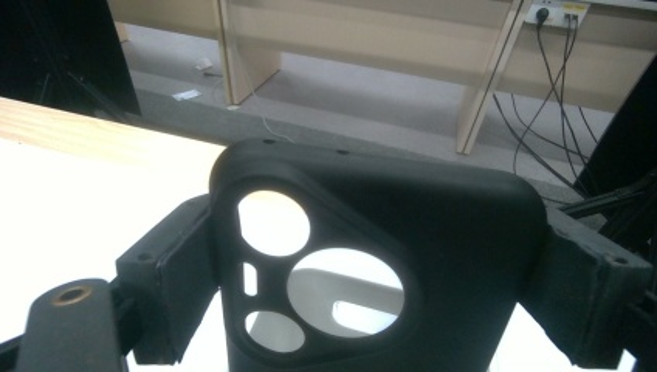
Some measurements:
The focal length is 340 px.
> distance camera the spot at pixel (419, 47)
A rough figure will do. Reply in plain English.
1.4 meters from the camera.
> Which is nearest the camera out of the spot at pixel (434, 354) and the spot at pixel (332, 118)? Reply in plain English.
It's the spot at pixel (434, 354).
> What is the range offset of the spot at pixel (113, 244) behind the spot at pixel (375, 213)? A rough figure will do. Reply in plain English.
by 0.2 meters
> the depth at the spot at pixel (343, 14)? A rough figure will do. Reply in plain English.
Close to 1.4 meters.
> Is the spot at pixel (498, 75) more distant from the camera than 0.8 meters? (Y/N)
Y.
